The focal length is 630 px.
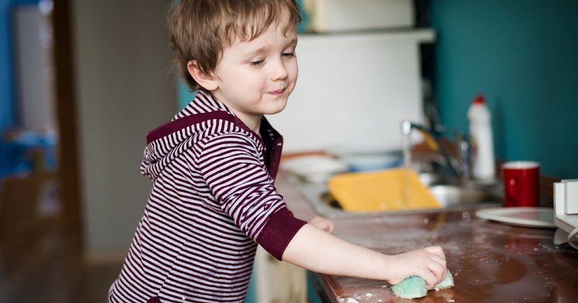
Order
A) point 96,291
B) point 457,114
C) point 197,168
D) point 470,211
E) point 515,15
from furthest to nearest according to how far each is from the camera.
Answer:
point 96,291, point 457,114, point 515,15, point 470,211, point 197,168

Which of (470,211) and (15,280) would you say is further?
(15,280)

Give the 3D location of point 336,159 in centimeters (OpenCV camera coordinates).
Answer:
(17, 3, 234)

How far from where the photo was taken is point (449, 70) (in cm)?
248

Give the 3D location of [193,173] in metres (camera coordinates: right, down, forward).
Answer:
(-0.15, 0.03, 0.99)

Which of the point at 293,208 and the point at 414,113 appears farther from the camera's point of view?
the point at 414,113

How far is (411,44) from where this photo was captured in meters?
2.54

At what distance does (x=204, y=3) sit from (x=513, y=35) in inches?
43.0

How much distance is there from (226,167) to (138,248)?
32 centimetres

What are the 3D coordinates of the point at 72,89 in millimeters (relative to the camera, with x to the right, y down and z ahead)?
(-1801, -518, 5250)

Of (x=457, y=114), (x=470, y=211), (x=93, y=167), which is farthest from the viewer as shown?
(x=93, y=167)

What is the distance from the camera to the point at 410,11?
101 inches

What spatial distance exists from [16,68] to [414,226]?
28.7 feet

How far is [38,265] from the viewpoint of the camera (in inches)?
170

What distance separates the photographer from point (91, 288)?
3.83 meters

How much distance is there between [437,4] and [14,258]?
3461mm

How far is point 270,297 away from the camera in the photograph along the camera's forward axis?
71.3 inches

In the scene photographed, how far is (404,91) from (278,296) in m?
1.18

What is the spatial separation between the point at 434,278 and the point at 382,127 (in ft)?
5.65

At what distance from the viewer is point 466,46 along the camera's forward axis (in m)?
2.24

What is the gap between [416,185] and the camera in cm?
176

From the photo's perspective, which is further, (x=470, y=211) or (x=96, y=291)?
(x=96, y=291)

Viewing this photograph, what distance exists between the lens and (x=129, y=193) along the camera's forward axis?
4.63 m
